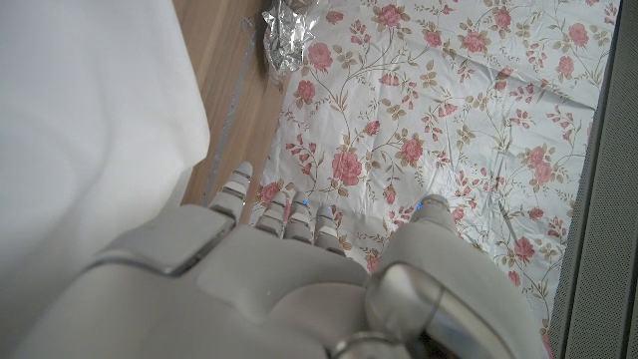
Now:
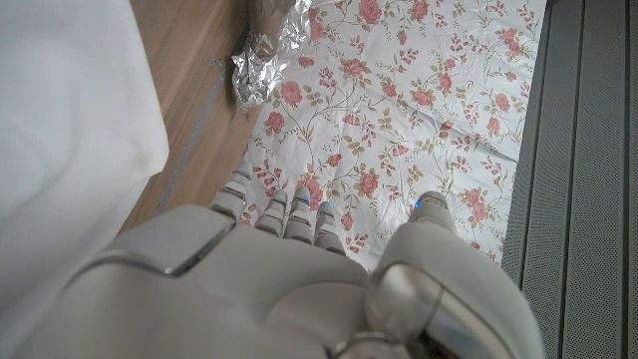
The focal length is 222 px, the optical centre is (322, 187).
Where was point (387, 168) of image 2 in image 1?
[432, 131]
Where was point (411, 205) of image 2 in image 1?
[461, 172]
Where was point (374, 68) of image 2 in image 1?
[413, 13]
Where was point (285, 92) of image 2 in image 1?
[313, 56]
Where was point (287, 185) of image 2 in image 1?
[323, 161]
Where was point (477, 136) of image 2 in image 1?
[543, 82]
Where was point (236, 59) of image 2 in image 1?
[267, 16]
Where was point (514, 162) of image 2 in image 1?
[591, 109]
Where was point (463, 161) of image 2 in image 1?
[524, 115]
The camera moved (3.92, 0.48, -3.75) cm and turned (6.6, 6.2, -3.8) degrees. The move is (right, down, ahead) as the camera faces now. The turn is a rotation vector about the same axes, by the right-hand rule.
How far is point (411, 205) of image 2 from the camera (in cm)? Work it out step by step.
In image 1: (461, 172)
Lens distortion: small
With the camera's turn undone = (461, 172) rotated by (-6.6, -6.2, 3.8) degrees = (430, 206)
Parallax in x = 430 - 411 = 19 px
Pixels from centre = 430 - 322 = 108 px
Depth = (focal length · move right - pixels from centre · move ahead) / parallax = (222 · 3.92 - 108 · (-3.75)) / 19 = (870.24 - (-405)) / 19 = 1275.24 / 19 = 67.1 cm
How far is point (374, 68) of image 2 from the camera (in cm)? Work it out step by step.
In image 1: (413, 13)
Lens distortion: small, but non-square pixels can throw off triangulation
Depth ≈ 70.1 cm
